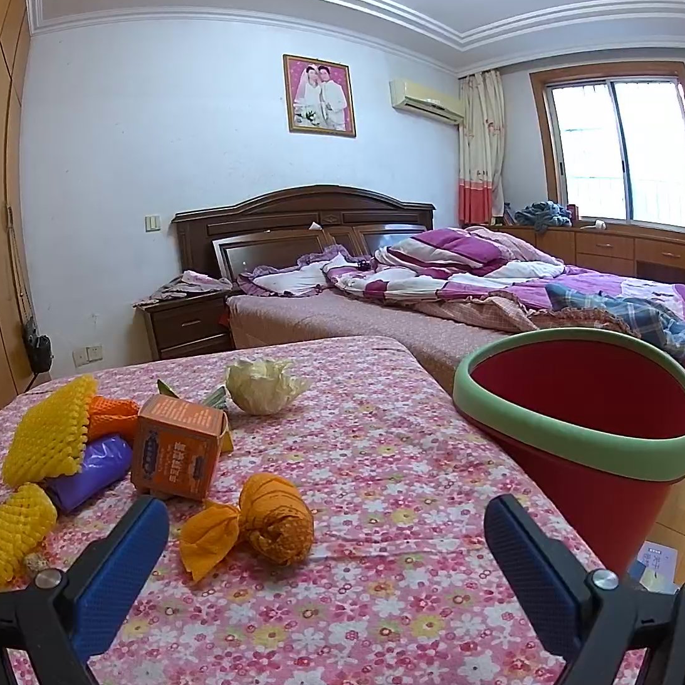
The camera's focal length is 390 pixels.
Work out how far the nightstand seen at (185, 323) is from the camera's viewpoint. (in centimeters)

The camera is 182.5 centimeters from the nightstand seen at (185, 323).

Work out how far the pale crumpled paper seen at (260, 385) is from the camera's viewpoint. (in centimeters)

The camera is 31.1 centimeters from the pale crumpled paper seen at (260, 385).

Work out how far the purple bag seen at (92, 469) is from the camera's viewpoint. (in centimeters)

The camera is 21.9 centimeters from the purple bag seen at (92, 469).

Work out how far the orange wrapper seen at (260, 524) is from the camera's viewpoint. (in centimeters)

The camera is 16.3 centimeters from the orange wrapper seen at (260, 524).

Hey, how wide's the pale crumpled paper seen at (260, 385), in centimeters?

My estimate is 4.5 centimeters.

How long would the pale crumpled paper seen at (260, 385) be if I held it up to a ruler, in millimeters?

It comes to about 73 millimeters.

